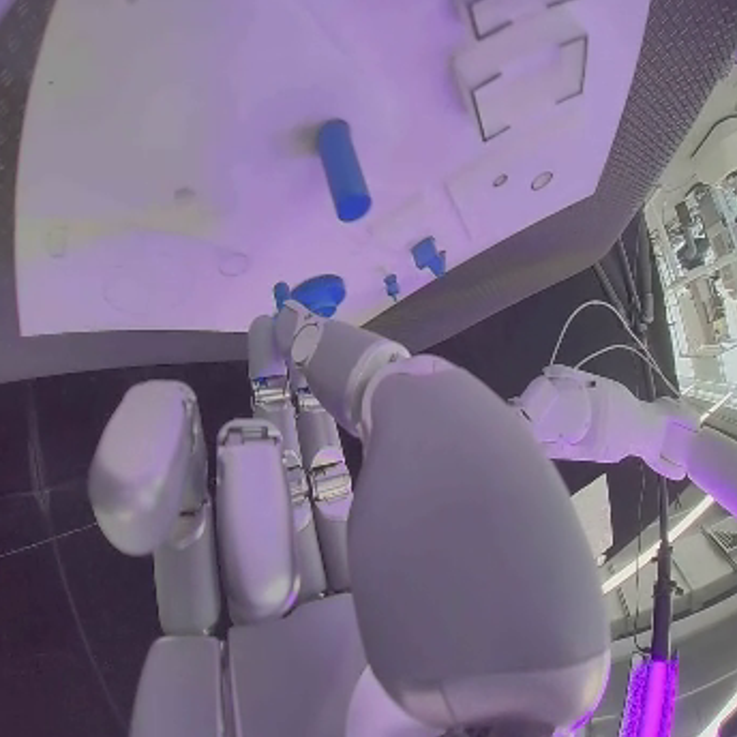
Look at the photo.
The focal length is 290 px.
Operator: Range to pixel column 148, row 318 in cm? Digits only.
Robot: 20
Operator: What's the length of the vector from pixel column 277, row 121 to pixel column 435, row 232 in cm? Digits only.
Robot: 18
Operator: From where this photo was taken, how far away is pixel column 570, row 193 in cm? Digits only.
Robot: 26
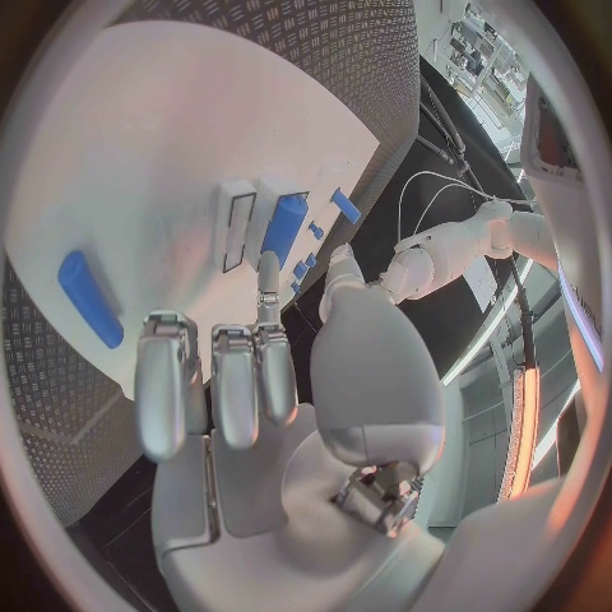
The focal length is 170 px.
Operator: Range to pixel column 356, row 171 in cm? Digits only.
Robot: 24
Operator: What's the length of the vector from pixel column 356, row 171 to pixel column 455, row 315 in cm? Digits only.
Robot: 109
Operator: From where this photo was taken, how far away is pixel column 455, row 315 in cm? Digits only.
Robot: 82
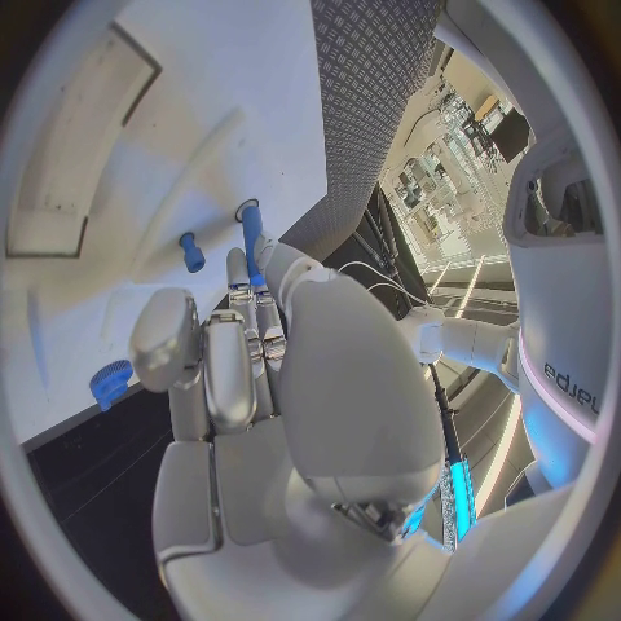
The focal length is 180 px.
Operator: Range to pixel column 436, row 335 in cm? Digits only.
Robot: 38
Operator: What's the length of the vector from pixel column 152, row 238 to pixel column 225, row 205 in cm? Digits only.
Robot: 5
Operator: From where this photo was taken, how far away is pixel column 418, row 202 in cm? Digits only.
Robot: 280
